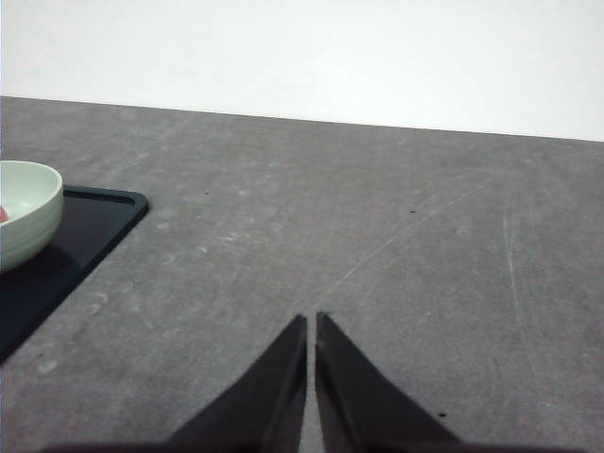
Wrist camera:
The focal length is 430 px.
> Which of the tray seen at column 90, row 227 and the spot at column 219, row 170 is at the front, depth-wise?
the tray seen at column 90, row 227
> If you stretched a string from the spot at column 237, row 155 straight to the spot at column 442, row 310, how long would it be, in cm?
around 34.9 centimetres
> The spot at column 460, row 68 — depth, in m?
around 0.651 metres
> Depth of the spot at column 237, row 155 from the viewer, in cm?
around 56.6 centimetres
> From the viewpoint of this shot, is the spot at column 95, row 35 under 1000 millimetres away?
yes
